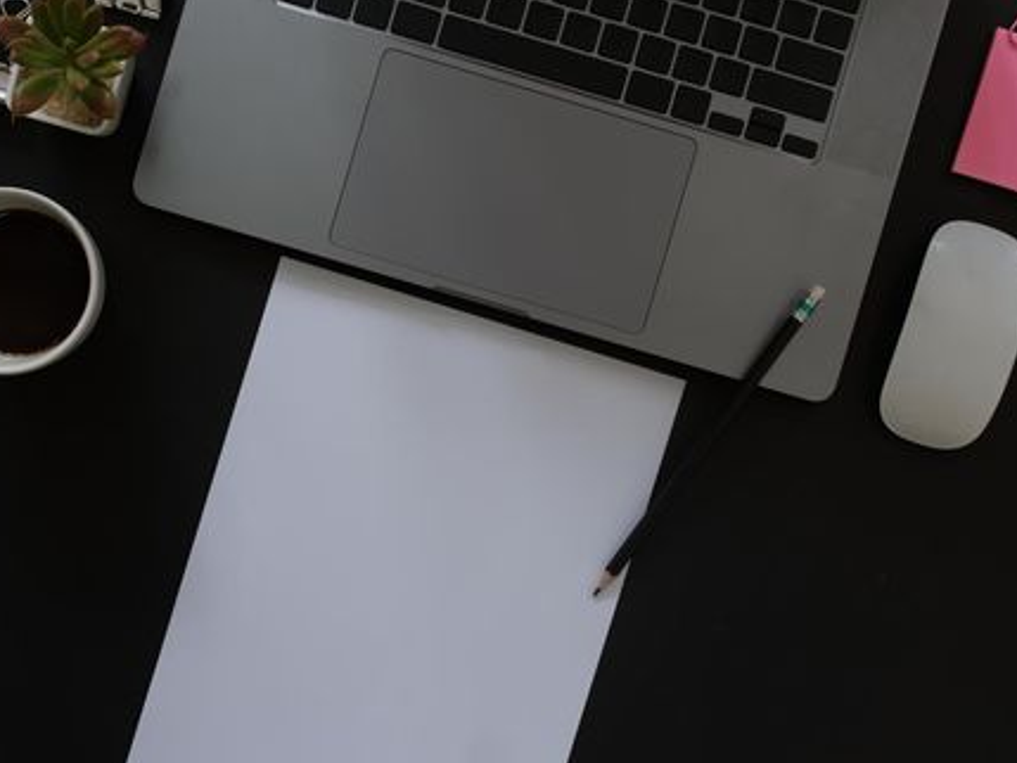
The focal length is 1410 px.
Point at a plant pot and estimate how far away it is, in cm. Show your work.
Pixel: (77, 124)
Opposite edges: (8, 107), (126, 100)
Apparent span = √((126 - 8)² + (107 - 100)²) = 118 px
Physical span ≈ 5.9 cm
Depth = focal length · physical span / apparent span = 1410 · 5.9 / 118 = 70.5 cm
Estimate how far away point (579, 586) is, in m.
0.707
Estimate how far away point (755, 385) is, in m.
0.688
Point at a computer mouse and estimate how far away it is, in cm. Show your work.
Pixel: (958, 337)
Opposite edges: (923, 444), (992, 228)
Apparent span = √((992 - 923)² + (444 - 228)²) = 227 px
Physical span ≈ 11.1 cm
Depth = focal length · physical span / apparent span = 1410 · 11.1 / 227 = 68.9 cm
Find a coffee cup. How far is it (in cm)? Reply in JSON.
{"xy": [1, 283], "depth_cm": 67.5}
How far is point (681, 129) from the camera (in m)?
0.683
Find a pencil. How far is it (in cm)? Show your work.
Pixel: (712, 437)
Opposite edges: (593, 593), (821, 287)
Apparent span = √((821 - 593)² + (593 - 287)²) = 382 px
Physical span ≈ 18.4 cm
Depth = focal length · physical span / apparent span = 1410 · 18.4 / 382 = 67.9 cm
